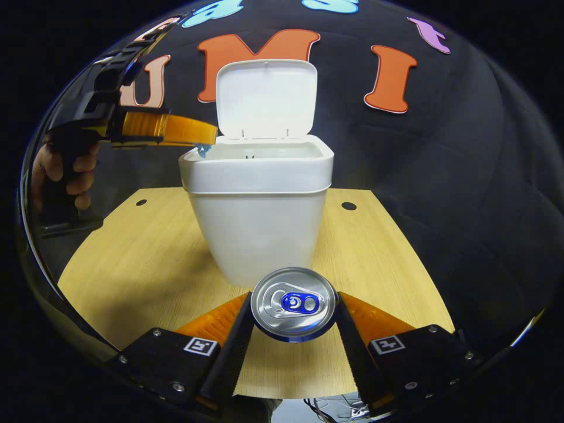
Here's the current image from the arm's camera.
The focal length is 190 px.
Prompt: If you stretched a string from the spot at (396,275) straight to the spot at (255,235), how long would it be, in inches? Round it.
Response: The spot at (396,275) and the spot at (255,235) sit about 13 inches from each other.

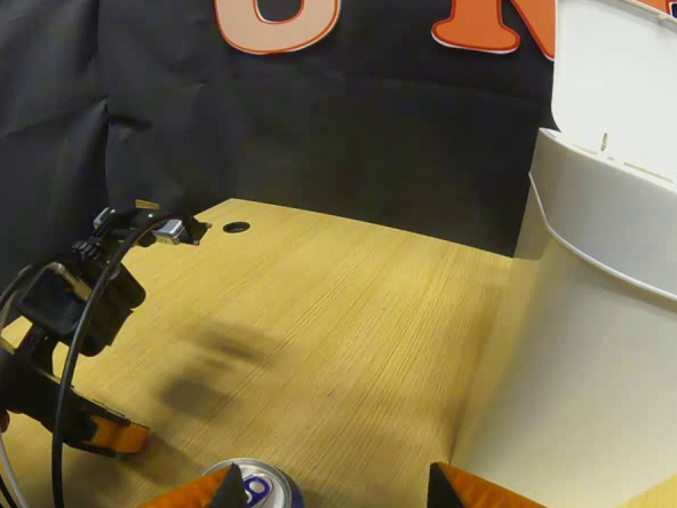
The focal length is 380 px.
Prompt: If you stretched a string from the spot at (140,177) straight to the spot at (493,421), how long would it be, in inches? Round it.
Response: The spot at (140,177) and the spot at (493,421) sit about 32 inches from each other.

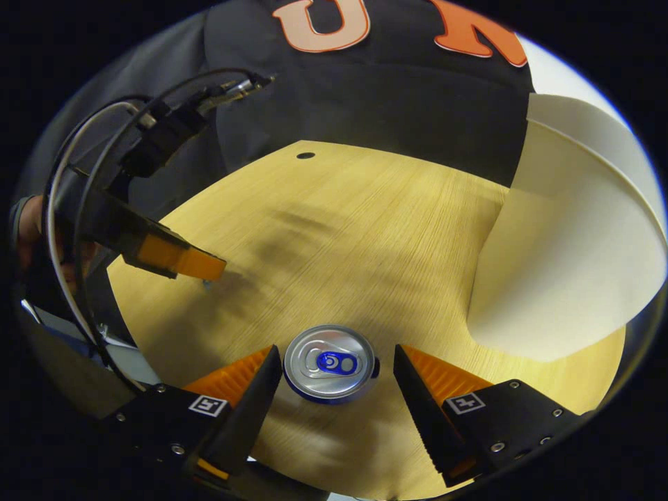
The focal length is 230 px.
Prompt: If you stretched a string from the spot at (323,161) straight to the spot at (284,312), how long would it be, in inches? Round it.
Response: The spot at (323,161) and the spot at (284,312) sit about 17 inches from each other.

